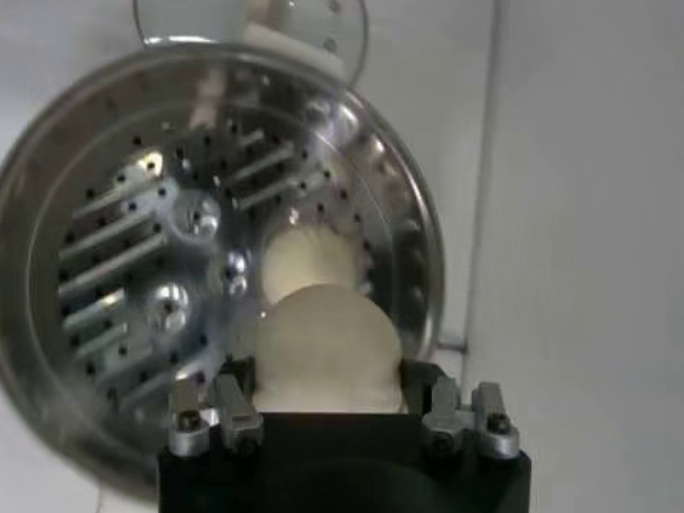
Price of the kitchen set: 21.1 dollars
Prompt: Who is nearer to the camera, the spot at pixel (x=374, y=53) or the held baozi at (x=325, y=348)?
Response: the held baozi at (x=325, y=348)

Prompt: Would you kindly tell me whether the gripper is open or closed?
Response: Closed around an item.

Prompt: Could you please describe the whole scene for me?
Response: A round, shiny metal pan with holes and slots in its base sits on a pale surface, with part of a clear, round-edged glass object behind it. A black gripper at the bottom of the view holds a smooth, pale, bun-like item over the pan. Another pale, rounded item lies inside the pan.

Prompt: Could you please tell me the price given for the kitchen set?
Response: The kitchen set is priced at 21.1 dollars.

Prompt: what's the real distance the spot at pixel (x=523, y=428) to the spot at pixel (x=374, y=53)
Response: 469 millimeters

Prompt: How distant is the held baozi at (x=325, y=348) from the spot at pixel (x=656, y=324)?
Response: 281 millimeters

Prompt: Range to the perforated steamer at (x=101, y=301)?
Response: 329 millimeters

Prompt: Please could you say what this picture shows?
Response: The picture shows a gripper holding a pale, rounded, bun-like item over a perforated metal pan that has a similar item inside.

